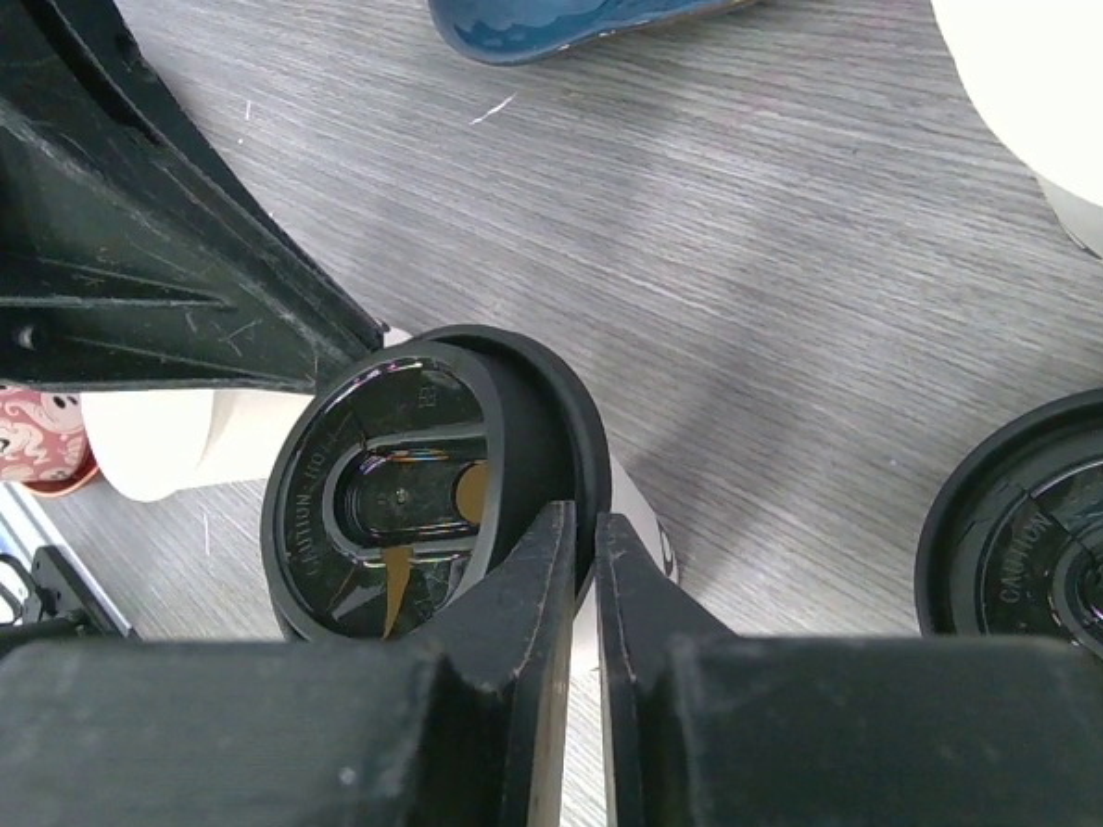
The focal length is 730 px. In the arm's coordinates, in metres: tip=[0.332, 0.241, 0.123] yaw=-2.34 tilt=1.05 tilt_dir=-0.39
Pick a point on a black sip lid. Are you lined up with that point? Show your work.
Black sip lid: at (1057, 529)
Spot straight below the gripper: (765, 517)
Error right in the picture ≈ 0.083 m
Error up in the picture ≈ 0.001 m
Picture right, in the arm's axes = (cos(yaw), sin(yaw)) = (cos(-2.34), sin(-2.34)) = (-0.696, -0.718)
Picture up, in the arm's axes = (-sin(yaw), cos(yaw)) = (0.718, -0.696)
Move = error right × picture right + error up × picture up = 0.083 × (-0.696, -0.718) + 0.001 × (0.718, -0.696) = (-0.057, -0.060) m
Goal = tip + move = (0.332, 0.241) + (-0.057, -0.060) = (0.275, 0.181) m
Distance to move = √((-0.057)² + (-0.060)²) = 0.083 m
Lined up (within 0.02 m)? 0.083 ≥ 0.02, so no
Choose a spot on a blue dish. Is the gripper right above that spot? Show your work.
Blue dish: at (495, 32)
Spot straight below the gripper: (765, 517)
Error right in the picture ≈ -0.091 m
Error up in the picture ≈ 0.180 m
Picture right, in the arm's axes = (cos(yaw), sin(yaw)) = (cos(-2.34), sin(-2.34)) = (-0.696, -0.718)
Picture up, in the arm's axes = (-sin(yaw), cos(yaw)) = (0.718, -0.696)
Move = error right × picture right + error up × picture up = -0.091 × (-0.696, -0.718) + 0.180 × (0.718, -0.696) = (0.193, -0.060) m
Goal = tip + move = (0.332, 0.241) + (0.193, -0.060) = (0.525, 0.181) m
Distance to move = √(0.193² + (-0.060)²) = 0.202 m
Lined up (within 0.02 m)? 0.202 ≥ 0.02, so no
